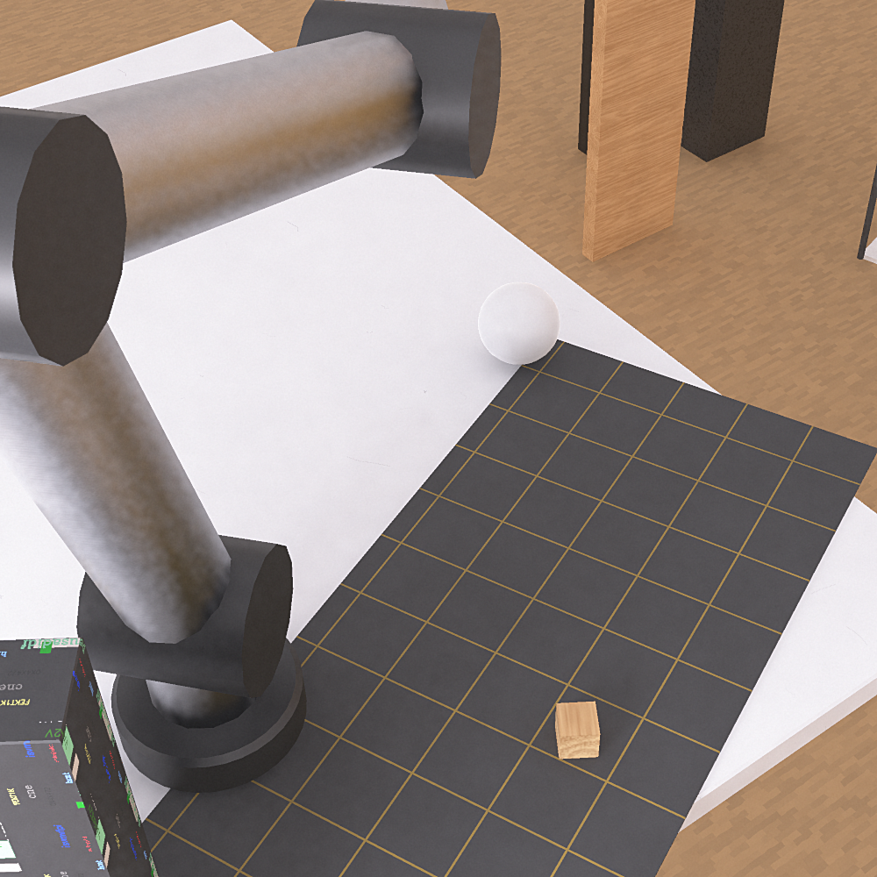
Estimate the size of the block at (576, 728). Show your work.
True span ~ 3.4 cm
Edge pixels: (576, 703), (578, 757)
Span in the image = sqrt((578 - 576)**2 + (757 - 703)**2) = 54 px
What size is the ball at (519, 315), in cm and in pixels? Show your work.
True span ~ 6.5 cm
Edge pixels: (519, 282), (519, 364)
Span in the image = 364 - 282 = 82 px
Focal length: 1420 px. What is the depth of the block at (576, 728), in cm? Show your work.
Depth = focal length * true span / span in the image = 1420 * 3.4 / 54 = 89.4 cm
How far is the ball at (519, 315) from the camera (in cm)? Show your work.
Depth = focal length * true span / span in the image = 1420 * 6.5 / 82 = 112.6 cm
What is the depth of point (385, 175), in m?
1.381
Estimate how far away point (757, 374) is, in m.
2.531
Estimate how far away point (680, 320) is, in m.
2.647
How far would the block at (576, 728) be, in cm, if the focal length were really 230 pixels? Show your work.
Depth = focal length * true span / span in the image = 230 * 3.4 / 54 = 14.5 cm
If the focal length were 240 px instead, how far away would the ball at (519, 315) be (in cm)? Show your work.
Depth = focal length * true span / span in the image = 240 * 6.5 / 82 = 19.0 cm
